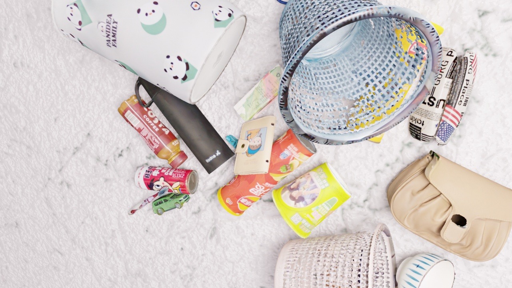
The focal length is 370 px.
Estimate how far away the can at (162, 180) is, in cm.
80.9
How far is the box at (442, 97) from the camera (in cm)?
62.5
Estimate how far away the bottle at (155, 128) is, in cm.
78.6
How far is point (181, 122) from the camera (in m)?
0.723
